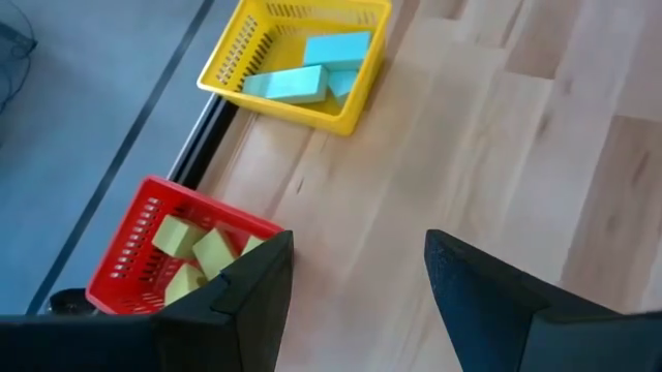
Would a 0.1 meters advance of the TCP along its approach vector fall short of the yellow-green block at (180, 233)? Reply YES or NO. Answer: YES
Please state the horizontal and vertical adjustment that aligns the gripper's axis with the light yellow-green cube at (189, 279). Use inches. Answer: 4.9 inches left and 4.0 inches down
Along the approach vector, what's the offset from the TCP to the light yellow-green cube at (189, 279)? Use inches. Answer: 5.0 inches
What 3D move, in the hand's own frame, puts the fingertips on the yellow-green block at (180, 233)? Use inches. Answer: 5.7 inches left, 3.2 inches down and 6.5 inches forward
